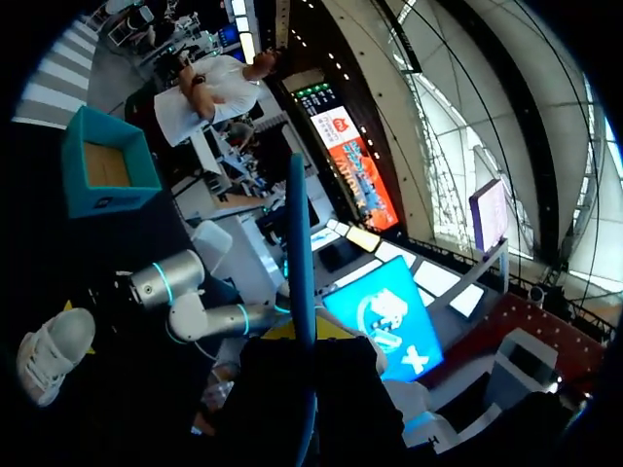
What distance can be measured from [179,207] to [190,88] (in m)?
1.95

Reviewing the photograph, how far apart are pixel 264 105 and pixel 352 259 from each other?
18.927 feet

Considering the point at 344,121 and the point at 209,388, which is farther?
the point at 344,121

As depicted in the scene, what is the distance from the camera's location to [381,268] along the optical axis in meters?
1.35

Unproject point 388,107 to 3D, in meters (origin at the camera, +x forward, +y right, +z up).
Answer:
(4.595, 2.206, 3.651)

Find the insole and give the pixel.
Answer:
(299, 253)

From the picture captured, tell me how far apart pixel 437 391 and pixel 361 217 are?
539.4 cm

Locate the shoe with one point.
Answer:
[49,355]

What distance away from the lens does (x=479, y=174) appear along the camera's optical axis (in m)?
3.41

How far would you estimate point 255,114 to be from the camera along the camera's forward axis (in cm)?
582.8

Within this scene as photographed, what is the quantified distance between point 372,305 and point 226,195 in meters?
2.62

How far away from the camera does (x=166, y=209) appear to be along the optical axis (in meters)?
0.80

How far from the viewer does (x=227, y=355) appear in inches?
68.10

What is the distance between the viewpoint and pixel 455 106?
3077 mm

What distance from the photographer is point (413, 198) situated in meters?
5.49

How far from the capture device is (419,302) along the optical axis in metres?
1.30

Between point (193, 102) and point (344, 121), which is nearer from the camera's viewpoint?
point (193, 102)

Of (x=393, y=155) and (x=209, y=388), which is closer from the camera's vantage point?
(x=209, y=388)

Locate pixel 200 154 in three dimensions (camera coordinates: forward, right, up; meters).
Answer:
(1.738, -1.103, 0.847)
